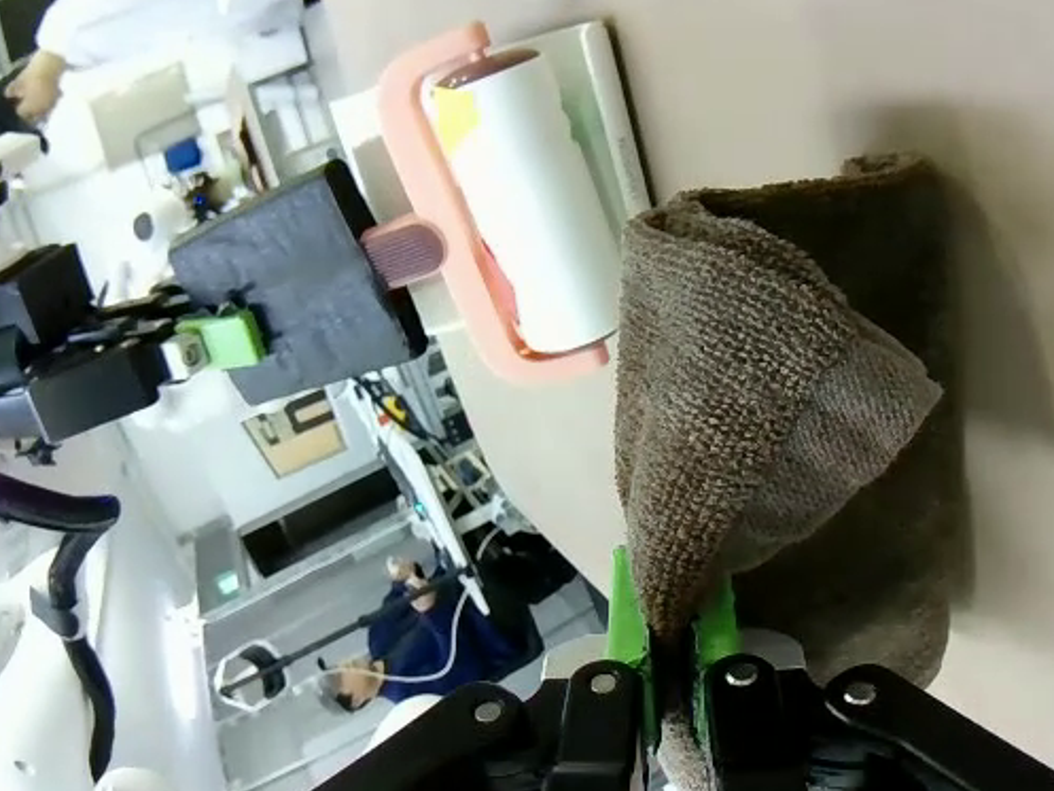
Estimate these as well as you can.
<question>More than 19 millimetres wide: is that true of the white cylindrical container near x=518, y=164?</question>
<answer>Yes</answer>
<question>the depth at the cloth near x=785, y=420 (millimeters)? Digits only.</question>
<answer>113</answer>
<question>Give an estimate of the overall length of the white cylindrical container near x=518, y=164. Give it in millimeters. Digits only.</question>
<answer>113</answer>
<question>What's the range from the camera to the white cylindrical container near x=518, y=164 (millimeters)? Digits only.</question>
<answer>259</answer>
